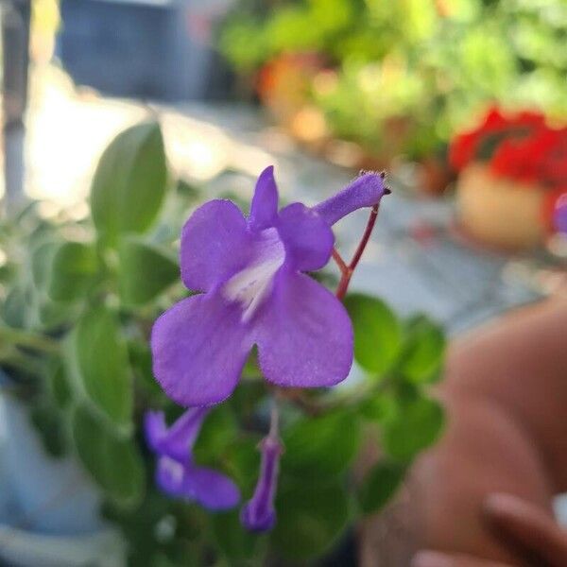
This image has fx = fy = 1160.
(1) How far does the green leaf @ <129, 182> extend at its longest? (in mm)
Solution: Roughly 24 mm.
(2) Would you say the purple flower @ <257, 296> is wider than 50 mm?
Solution: No.
(3) ok so the flower petal @ <303, 335> and the green leaf @ <129, 182>, which one is further away from the camera in this shot
Solution: The green leaf.
(4) 30 mm wide hole, the green leaf @ <129, 182> pass or not
Solution: Yes.
